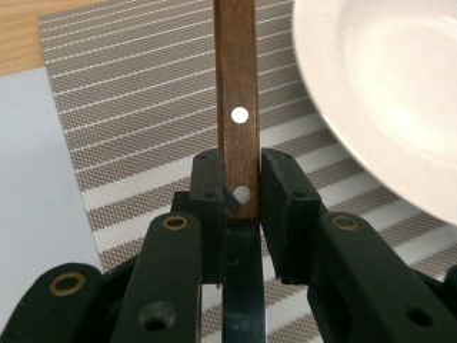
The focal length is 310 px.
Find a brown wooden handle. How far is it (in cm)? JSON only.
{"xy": [244, 155], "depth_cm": 10.4}
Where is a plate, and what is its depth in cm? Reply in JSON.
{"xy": [404, 60], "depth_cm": 20.8}
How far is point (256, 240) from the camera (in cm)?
9.8
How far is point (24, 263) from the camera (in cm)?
15.5
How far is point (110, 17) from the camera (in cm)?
21.4
